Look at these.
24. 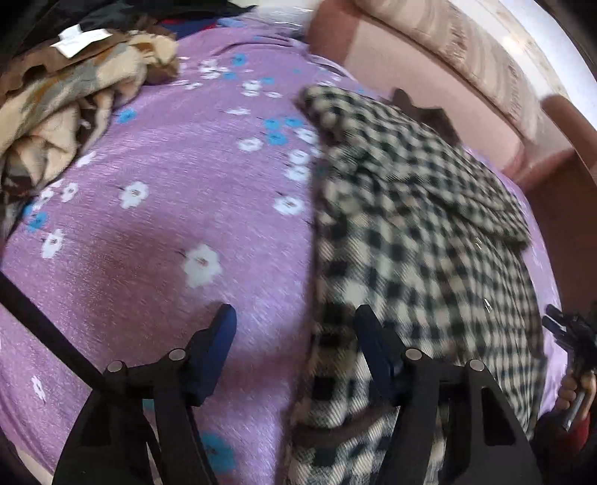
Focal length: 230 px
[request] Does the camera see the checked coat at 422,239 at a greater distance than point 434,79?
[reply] no
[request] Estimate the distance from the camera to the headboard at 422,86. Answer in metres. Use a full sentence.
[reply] The camera depth at the headboard at 422,86 is 0.402 m.
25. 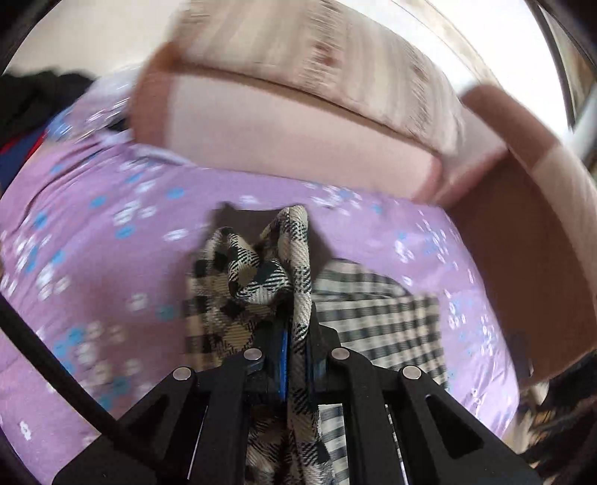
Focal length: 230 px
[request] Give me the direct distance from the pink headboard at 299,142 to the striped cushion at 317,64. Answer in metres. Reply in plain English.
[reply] Straight-line distance, the pink headboard at 299,142 to the striped cushion at 317,64: 0.161 m.
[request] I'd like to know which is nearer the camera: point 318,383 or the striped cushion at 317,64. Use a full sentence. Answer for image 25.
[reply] The nearer to the camera, of point 318,383 and the striped cushion at 317,64, is point 318,383.
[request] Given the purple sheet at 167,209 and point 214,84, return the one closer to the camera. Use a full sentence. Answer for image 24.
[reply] Of the purple sheet at 167,209 and point 214,84, the shallower in depth is the purple sheet at 167,209.
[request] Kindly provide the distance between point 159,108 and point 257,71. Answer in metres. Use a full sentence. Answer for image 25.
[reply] A straight line from point 159,108 to point 257,71 would be 0.181 m long.
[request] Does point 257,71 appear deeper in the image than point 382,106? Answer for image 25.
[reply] no
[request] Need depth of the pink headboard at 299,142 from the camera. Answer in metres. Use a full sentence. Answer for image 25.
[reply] The estimated depth of the pink headboard at 299,142 from the camera is 0.412 m.
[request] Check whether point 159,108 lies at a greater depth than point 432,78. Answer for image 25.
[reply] no
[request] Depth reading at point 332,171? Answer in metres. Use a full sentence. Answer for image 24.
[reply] The depth of point 332,171 is 0.191 m.
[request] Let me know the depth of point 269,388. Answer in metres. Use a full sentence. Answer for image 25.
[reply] In camera coordinates, point 269,388 has a depth of 0.065 m.
